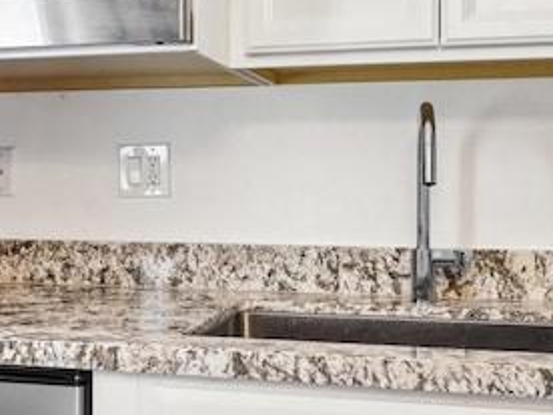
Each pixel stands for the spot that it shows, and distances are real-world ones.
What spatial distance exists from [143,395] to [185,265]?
63 cm

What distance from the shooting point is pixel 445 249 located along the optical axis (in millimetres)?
1672

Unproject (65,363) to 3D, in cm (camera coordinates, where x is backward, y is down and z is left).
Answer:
(-118, 22, 30)

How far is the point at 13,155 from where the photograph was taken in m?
1.90

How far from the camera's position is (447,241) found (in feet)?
5.55

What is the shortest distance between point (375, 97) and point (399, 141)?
105mm

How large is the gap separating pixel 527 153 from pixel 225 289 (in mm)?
683

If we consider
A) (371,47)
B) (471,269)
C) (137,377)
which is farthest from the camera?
(471,269)

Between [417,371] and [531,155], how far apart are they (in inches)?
28.9

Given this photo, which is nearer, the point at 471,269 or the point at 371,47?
the point at 371,47

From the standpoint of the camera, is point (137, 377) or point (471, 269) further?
point (471, 269)

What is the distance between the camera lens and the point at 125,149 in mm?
1839

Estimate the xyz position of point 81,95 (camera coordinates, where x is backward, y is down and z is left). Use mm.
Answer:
(-1860, -257, 447)

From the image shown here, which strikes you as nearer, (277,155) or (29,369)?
(29,369)

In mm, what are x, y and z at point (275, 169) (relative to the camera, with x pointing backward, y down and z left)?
(-1767, -82, 3)

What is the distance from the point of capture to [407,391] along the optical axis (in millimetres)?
1106

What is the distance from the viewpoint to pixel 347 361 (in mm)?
1104

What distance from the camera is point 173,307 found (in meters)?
1.54

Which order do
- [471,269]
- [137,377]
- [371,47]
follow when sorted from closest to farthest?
1. [137,377]
2. [371,47]
3. [471,269]

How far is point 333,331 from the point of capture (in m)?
1.60

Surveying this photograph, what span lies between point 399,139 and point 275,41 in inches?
15.6

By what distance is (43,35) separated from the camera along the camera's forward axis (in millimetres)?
1337

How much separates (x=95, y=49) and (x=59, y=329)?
456mm
